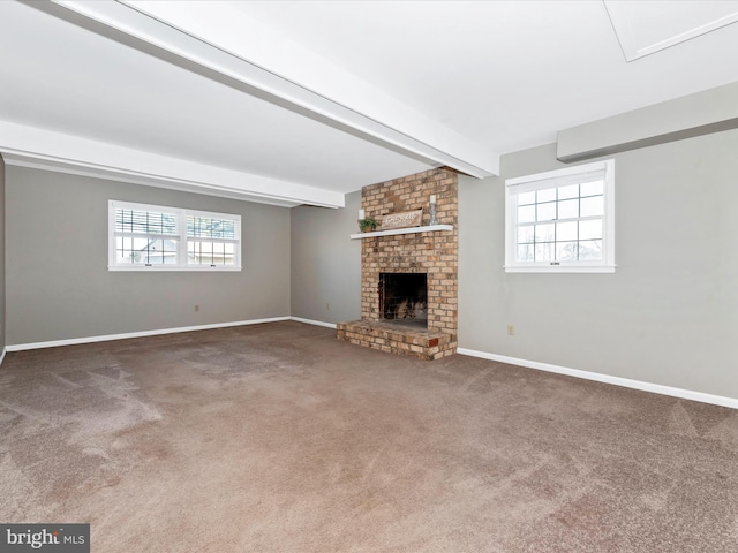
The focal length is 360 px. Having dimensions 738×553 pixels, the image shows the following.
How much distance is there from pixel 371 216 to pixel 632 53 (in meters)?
3.97

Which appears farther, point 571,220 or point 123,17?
point 571,220

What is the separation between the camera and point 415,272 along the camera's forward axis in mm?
5230

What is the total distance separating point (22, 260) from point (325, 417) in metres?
5.04

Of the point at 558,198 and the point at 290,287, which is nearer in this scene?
the point at 558,198

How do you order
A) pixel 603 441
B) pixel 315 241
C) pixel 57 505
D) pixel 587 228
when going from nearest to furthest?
1. pixel 57 505
2. pixel 603 441
3. pixel 587 228
4. pixel 315 241

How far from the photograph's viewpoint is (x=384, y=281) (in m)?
5.89

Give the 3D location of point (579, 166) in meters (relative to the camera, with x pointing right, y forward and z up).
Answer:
(2.19, 3.71, 1.15)

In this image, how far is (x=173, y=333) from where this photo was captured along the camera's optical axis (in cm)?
614

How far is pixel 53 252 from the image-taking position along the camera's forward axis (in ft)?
16.7

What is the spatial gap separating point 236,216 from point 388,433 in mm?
5753

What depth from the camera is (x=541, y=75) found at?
2615mm

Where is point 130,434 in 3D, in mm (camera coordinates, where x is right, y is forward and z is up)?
(-1620, 2426, -1079)

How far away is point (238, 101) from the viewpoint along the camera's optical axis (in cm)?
300

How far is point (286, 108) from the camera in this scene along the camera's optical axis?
2.94 meters

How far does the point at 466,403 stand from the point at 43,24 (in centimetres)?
381

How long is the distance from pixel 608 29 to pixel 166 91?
122 inches

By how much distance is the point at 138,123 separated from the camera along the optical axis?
11.4 feet

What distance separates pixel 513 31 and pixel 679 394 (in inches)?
130

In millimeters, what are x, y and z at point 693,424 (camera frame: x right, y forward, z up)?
(2381, 2615, -1087)

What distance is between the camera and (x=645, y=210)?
10.9 ft

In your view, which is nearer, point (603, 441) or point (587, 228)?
point (603, 441)

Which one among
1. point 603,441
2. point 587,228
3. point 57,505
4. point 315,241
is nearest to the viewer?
point 57,505
